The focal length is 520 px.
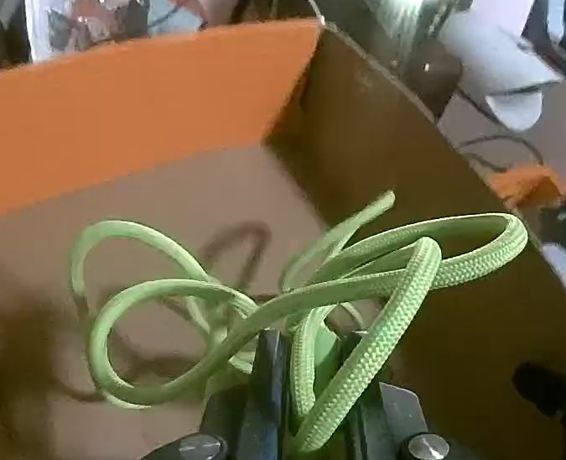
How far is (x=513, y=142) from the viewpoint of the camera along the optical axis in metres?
0.73

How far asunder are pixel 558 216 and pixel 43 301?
47.4 cm

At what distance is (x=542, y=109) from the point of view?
0.82m

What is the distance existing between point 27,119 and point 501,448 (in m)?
0.30

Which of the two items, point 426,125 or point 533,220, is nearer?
point 426,125

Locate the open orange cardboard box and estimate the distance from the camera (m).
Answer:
[115, 113], 0.264 m

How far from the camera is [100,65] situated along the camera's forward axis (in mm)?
235

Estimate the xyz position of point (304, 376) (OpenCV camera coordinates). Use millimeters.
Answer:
(4, 29, 101)

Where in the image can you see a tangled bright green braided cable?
(358, 298)

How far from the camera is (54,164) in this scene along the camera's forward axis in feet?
0.88

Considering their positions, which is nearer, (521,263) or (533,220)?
(521,263)

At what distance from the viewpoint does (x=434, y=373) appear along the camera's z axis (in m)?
0.28

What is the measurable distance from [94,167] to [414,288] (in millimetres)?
237

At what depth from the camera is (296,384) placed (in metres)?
0.10

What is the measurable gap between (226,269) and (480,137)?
1.780 ft

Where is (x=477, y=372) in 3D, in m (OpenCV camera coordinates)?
(0.106, 0.079, 0.264)

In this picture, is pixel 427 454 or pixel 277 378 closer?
pixel 427 454

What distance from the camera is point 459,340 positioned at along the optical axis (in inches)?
10.79

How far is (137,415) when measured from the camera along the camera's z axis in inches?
9.05
